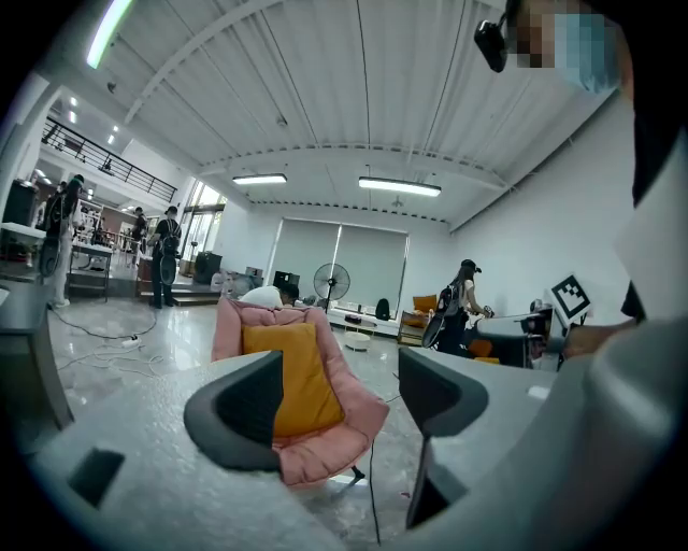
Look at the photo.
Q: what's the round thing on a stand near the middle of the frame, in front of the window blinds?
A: a black fan
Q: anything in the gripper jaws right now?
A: no, they're open and empty
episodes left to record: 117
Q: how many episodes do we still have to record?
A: 117 episodes
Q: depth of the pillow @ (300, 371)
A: 2.1 feet.
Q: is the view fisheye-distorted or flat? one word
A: fisheye
